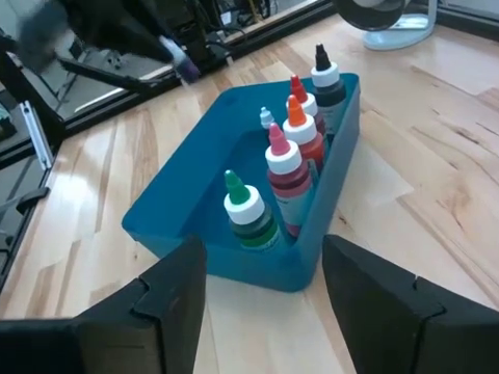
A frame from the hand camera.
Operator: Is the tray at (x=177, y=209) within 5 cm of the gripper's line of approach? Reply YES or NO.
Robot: NO
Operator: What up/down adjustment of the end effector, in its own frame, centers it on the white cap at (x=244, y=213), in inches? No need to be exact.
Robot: 2 down
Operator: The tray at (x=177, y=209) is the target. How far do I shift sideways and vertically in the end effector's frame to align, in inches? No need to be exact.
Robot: 3 left and 4 down
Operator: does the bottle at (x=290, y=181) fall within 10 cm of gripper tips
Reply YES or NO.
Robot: NO
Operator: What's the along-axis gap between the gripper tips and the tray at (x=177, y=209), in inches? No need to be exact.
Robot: 10
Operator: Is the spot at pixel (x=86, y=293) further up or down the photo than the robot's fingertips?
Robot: down
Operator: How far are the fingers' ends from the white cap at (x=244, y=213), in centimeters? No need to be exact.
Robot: 13
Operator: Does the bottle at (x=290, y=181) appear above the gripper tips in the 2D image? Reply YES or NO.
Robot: YES
